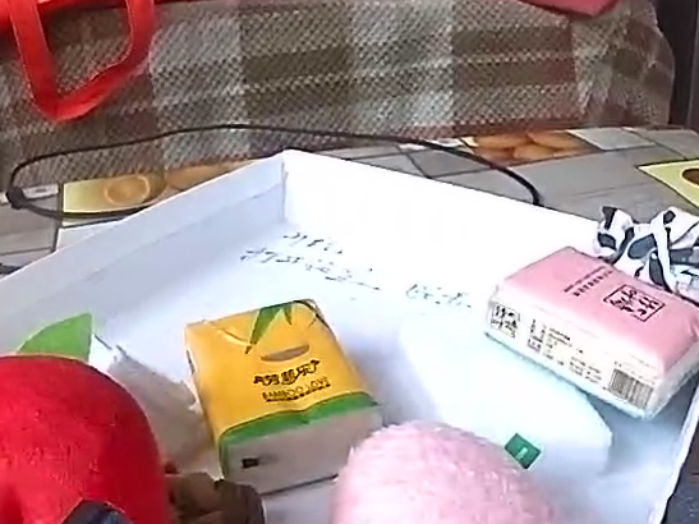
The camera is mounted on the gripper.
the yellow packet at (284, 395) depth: 24.3 centimetres.
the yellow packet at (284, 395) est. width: 5.1 centimetres.
